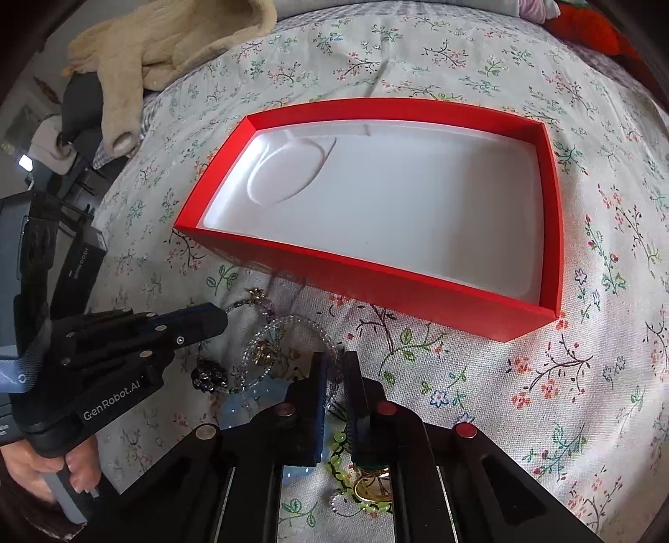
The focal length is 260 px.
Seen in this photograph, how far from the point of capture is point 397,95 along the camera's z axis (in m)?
0.17

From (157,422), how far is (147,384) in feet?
0.35

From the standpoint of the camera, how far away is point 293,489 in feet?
0.36

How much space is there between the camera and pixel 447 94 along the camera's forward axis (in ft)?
0.52

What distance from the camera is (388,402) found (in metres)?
0.08

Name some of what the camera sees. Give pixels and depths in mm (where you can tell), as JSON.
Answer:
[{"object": "clear beaded bracelet", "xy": [292, 323]}, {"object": "cream knit garment", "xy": [167, 45]}, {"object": "open red box", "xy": [371, 274], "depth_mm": 80}]

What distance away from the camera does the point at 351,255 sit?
0.10 metres

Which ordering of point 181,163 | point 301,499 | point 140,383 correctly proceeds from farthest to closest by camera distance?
point 181,163 > point 301,499 > point 140,383

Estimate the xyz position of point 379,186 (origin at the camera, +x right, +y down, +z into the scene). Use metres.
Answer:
(0.020, -0.050, 0.110)

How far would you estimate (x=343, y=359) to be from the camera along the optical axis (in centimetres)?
12.1

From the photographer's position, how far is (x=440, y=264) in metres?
0.09

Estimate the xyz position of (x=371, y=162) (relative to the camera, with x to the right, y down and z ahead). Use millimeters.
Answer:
(18, -65, 115)

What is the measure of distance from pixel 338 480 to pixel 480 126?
7.42 inches

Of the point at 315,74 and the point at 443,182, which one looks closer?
the point at 443,182

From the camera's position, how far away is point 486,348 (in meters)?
0.11

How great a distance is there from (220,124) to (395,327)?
31.5 centimetres

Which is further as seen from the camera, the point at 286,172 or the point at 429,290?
the point at 286,172

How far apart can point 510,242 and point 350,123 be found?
0.337 feet
